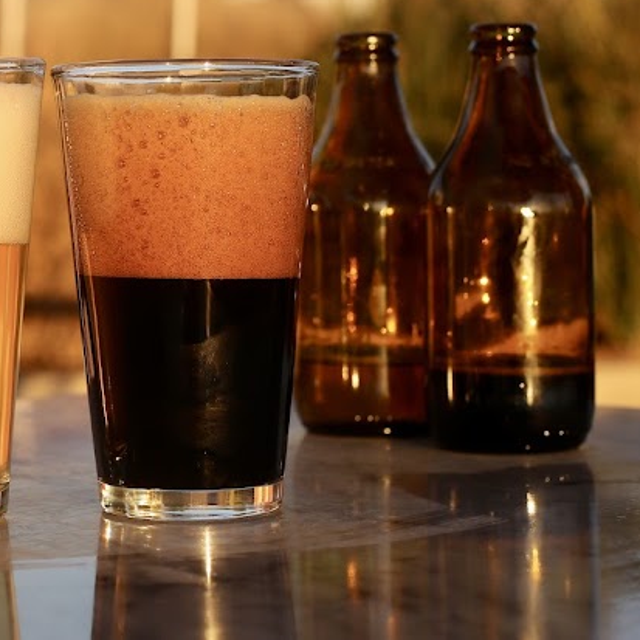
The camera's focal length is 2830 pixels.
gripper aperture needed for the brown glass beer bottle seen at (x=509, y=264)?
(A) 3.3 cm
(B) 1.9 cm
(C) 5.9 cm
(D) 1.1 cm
C
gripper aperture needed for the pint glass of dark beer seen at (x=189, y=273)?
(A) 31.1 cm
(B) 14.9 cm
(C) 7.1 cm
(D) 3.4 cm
C
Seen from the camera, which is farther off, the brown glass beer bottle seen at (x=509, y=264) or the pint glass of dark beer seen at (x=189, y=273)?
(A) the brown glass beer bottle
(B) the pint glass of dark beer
A
